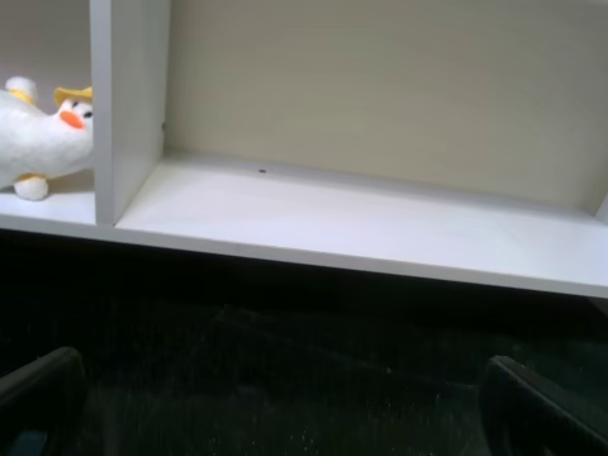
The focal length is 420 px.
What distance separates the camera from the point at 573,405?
0.242 feet

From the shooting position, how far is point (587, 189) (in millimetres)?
553

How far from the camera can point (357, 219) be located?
0.393 meters

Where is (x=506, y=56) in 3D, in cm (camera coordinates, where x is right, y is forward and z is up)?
(22.1, 46.5, 18.8)

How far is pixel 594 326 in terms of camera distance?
47.8 cm

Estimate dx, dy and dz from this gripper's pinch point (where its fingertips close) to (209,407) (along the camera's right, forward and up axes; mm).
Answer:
(-62, 190, -96)

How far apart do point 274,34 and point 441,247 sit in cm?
27.2

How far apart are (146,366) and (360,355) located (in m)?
0.179

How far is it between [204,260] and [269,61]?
22.6cm

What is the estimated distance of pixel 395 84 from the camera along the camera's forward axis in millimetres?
467

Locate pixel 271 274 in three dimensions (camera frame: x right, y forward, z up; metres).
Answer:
(-0.036, 0.456, -0.051)

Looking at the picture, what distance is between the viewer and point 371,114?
0.480 m

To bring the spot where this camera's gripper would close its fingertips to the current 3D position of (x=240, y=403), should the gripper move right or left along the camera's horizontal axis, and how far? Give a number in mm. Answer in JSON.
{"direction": "left", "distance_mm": 42}

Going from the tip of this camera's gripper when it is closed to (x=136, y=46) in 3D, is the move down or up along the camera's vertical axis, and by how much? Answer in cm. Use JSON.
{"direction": "up", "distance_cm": 16.8}

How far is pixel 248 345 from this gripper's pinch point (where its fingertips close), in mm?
265

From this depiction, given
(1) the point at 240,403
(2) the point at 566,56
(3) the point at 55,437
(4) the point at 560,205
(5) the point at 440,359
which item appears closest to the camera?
(3) the point at 55,437

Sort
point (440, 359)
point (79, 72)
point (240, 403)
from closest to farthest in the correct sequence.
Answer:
point (240, 403) → point (440, 359) → point (79, 72)

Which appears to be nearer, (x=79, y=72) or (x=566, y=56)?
(x=79, y=72)

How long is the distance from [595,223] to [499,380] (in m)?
0.539

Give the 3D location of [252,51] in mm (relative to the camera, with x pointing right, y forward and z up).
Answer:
(-54, 435, 186)

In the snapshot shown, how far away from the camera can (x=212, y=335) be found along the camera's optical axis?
1.161 feet

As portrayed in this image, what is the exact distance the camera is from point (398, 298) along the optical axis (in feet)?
1.496

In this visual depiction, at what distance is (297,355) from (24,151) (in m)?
0.262

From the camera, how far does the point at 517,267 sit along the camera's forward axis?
14.44 inches

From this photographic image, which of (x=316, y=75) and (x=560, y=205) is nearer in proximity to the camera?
(x=316, y=75)

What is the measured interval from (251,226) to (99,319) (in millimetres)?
154

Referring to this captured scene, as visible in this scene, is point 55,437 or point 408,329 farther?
point 408,329
